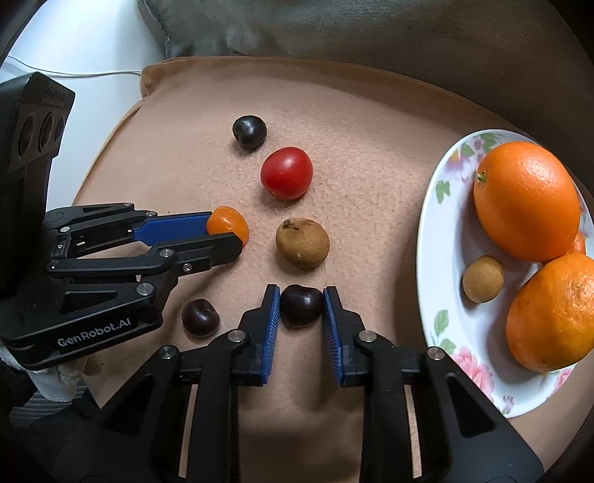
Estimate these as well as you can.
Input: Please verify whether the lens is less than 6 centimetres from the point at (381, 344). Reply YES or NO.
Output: NO
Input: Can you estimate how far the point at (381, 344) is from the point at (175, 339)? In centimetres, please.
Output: about 14.2 centimetres
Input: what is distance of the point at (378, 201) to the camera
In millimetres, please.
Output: about 134 millimetres
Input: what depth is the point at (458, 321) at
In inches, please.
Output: about 3.5 inches
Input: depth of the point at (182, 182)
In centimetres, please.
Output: about 17.9 centimetres
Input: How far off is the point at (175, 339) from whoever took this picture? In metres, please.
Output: about 0.138 metres
